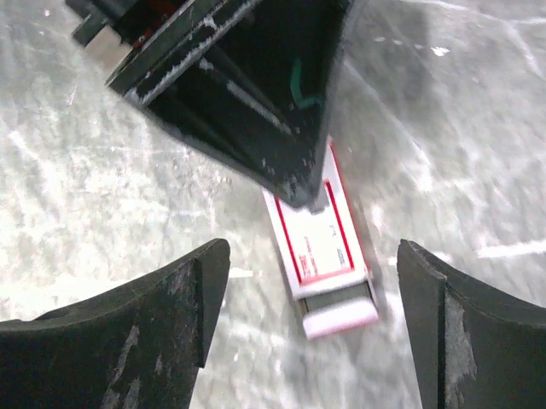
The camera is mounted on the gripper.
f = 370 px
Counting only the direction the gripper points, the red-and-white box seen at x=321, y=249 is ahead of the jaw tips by 0.012 m.
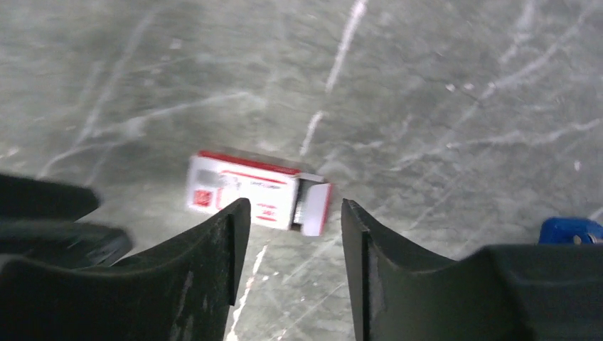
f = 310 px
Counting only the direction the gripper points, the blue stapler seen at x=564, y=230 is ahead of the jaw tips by 0.012 m.
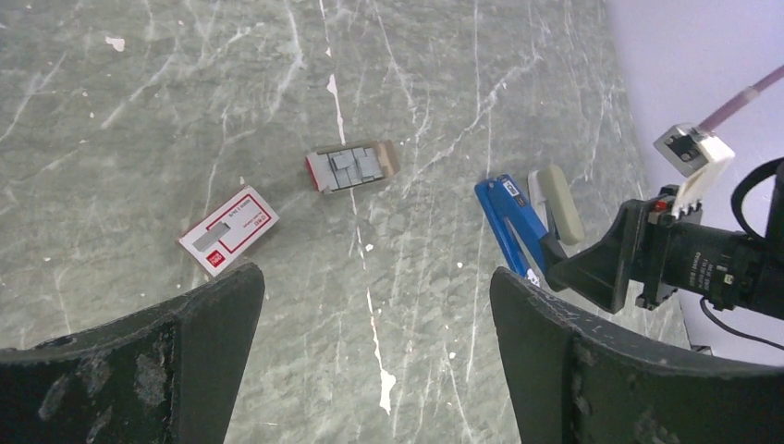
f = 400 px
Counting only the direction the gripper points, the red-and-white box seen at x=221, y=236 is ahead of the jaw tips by 0.100 m.
